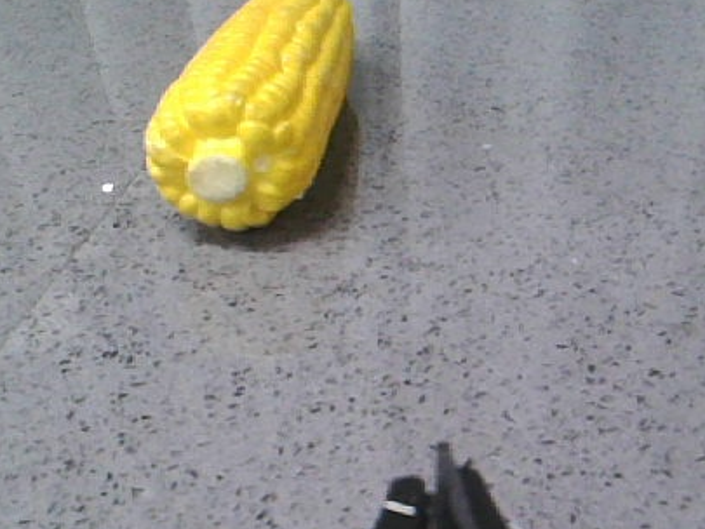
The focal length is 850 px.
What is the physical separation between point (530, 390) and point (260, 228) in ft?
0.352

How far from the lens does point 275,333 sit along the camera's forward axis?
22.4cm

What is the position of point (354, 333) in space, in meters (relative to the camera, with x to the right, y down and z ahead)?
(0.000, 0.018, 0.222)

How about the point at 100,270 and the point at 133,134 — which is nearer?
the point at 100,270

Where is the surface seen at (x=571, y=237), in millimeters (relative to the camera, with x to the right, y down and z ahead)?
(66, -8, 255)

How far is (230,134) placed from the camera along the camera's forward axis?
0.241 meters

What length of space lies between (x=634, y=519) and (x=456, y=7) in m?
0.336

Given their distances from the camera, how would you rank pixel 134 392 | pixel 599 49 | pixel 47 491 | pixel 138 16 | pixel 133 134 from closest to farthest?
1. pixel 47 491
2. pixel 134 392
3. pixel 133 134
4. pixel 599 49
5. pixel 138 16

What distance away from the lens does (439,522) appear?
0.095 m

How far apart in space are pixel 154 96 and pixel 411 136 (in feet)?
0.371

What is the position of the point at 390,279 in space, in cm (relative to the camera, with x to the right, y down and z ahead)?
(1.1, 0.4, 24.2)

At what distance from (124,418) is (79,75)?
0.227 metres

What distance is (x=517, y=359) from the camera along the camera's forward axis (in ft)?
0.685

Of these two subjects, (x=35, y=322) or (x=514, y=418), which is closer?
(x=514, y=418)

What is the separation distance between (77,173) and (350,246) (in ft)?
0.359

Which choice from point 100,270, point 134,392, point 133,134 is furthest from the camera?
point 133,134

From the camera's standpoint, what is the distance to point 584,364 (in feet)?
0.675

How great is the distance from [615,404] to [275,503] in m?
0.080

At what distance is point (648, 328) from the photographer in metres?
0.216

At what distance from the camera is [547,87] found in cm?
35.3

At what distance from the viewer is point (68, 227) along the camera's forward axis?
277 mm

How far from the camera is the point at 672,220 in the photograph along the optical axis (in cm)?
25.9
